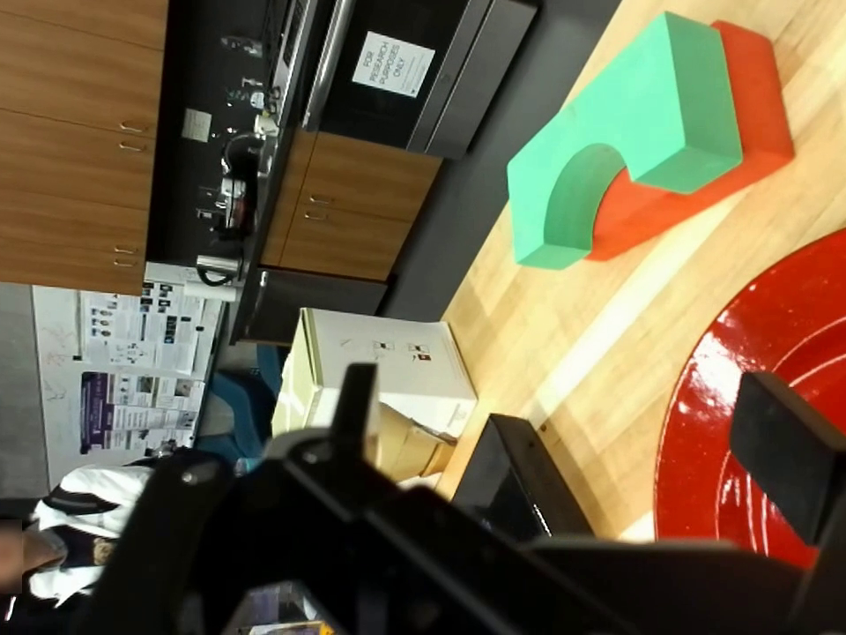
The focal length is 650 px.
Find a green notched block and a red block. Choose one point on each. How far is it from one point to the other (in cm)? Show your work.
Green notched block: at (647, 122), depth ≈ 31.2 cm
Red block: at (643, 210), depth ≈ 36.9 cm
Offset across the image ≈ 3.7 cm
Depth offset = 36.9 − 31.2 = 5.7 cm
Distance = √(offset across the image² + depth offset²) = √(3.7² + 5.7²) = 6.8 cm
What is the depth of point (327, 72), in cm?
255.2
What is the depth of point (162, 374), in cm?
480.2
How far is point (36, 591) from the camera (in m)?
2.08
